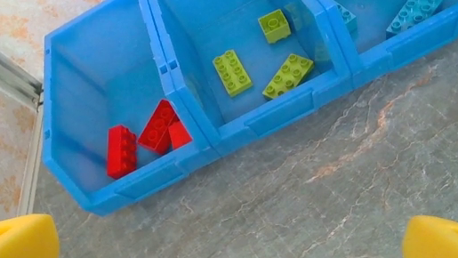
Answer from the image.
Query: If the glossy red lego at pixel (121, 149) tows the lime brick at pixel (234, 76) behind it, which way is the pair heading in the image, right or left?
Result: Left
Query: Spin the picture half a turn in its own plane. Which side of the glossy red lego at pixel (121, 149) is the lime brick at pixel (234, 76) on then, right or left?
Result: Left
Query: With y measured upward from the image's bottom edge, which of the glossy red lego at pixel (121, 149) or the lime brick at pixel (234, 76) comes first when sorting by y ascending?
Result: The glossy red lego
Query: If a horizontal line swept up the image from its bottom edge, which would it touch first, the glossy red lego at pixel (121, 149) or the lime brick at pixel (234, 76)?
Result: The glossy red lego
